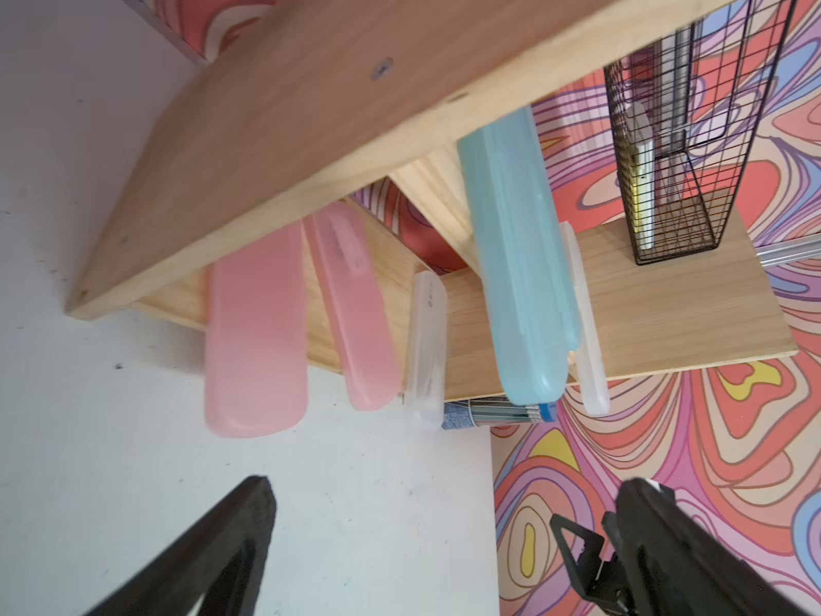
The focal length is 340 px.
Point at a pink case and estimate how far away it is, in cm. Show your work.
Position in the image: (255, 330)
Edges: (206, 330), (305, 330)
Apparent size = 305 - 206 = 99 px
Real size ≈ 7.4 cm
Depth = focal length · real size / apparent size = 340 · 7.4 / 99 = 25.4 cm
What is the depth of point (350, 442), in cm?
43.1
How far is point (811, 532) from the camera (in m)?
0.560
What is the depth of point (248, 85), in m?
0.206
